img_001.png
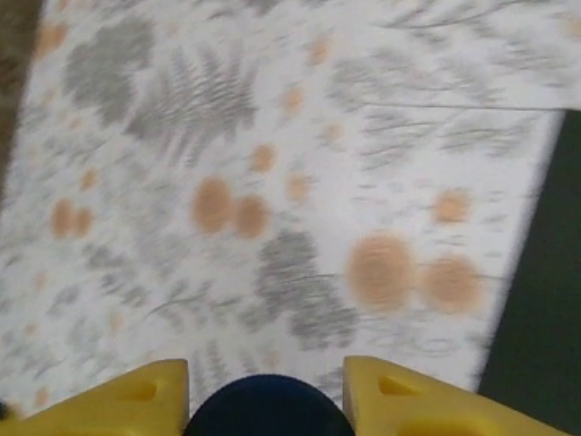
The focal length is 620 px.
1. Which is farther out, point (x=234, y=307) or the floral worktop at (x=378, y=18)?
Point (x=234, y=307).
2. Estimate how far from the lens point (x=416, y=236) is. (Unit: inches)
About 12.9 inches.
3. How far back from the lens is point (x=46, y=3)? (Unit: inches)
About 26.1 inches.
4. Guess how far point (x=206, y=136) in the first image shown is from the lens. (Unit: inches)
About 17.7 inches.
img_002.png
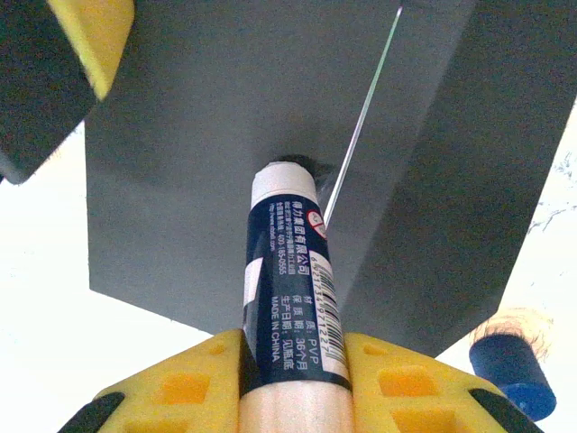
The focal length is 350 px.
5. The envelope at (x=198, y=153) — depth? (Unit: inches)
About 5.4 inches.
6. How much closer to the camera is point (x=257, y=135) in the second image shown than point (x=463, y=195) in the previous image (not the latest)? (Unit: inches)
7.2 inches.
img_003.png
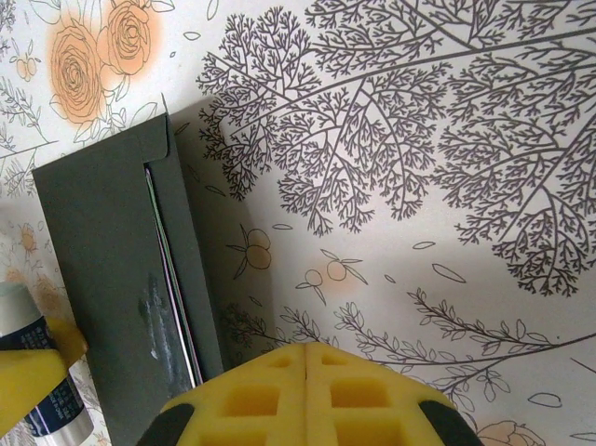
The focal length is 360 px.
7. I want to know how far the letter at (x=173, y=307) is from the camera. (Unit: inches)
About 5.8 inches.
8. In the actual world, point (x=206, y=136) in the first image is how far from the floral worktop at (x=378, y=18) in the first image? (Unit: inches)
About 6.2 inches.
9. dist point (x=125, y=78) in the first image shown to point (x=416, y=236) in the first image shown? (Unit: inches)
About 12.7 inches.
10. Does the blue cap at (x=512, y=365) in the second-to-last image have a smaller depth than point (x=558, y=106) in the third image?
No.
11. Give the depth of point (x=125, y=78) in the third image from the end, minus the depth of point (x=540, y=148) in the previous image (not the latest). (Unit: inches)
16.5 inches.
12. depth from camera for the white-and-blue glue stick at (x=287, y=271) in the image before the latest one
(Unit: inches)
About 3.5 inches.
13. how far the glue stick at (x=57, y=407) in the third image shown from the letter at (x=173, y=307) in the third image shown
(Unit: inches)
About 4.1 inches.
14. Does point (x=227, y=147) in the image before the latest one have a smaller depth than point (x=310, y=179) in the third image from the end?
Yes.
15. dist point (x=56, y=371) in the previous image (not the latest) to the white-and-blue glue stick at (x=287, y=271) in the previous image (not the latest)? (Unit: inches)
About 8.9 inches.
